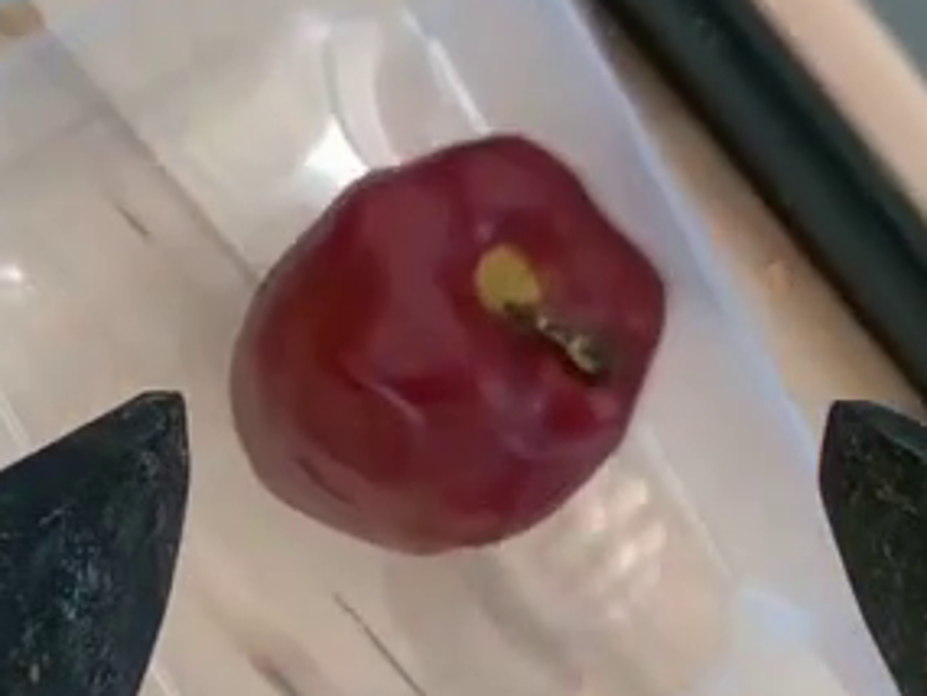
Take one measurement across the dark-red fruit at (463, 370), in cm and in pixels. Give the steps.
Physical size ≈ 5.8 cm
Edge pixels: (316, 224), (581, 488)
Apparent size = √((581 − 316)² + (488 − 224)²) = 374 px
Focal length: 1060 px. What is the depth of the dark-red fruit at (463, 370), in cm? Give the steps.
Distance from the camera = focal length × physical size ÷ apparent size = 1060 × 5.8 ÷ 374 = 16.4 cm
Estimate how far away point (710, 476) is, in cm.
22.7
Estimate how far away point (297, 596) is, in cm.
22.8
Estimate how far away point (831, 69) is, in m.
0.225
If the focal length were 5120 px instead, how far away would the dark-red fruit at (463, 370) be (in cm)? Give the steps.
Distance from the camera = focal length × physical size ÷ apparent size = 5120 × 5.8 ÷ 374 = 79.4 cm
